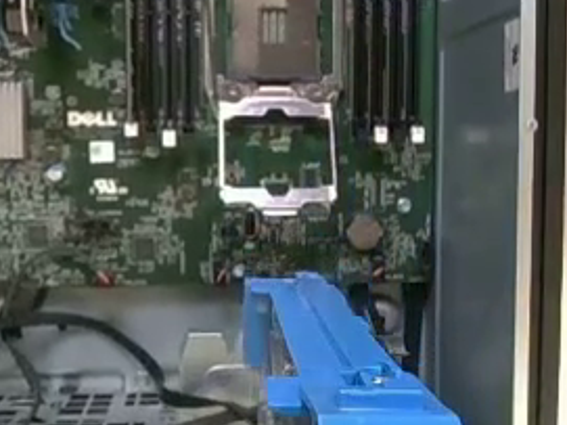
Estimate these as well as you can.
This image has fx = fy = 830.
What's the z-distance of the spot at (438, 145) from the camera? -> Depth: 47.1cm.
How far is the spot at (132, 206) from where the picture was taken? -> Estimated at 46.5cm.
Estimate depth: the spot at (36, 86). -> 45.5cm or so.
